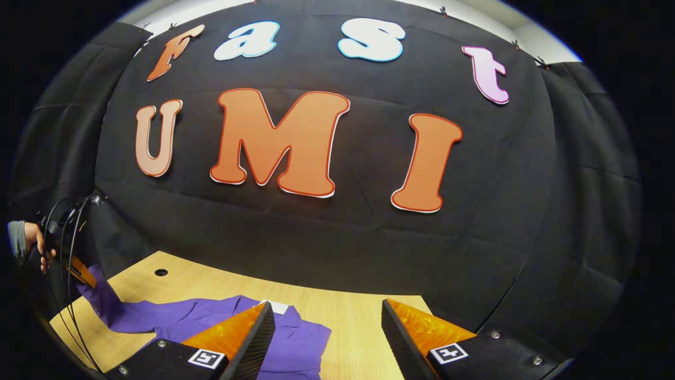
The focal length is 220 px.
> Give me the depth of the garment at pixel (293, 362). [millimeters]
~303 mm
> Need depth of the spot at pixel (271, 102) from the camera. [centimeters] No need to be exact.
~49 cm
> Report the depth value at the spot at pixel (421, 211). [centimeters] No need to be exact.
~57 cm
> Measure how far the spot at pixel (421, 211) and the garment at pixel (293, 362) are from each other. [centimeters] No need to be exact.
~54 cm
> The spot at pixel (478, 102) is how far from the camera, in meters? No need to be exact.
~0.48 m
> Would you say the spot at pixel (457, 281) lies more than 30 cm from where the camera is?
yes
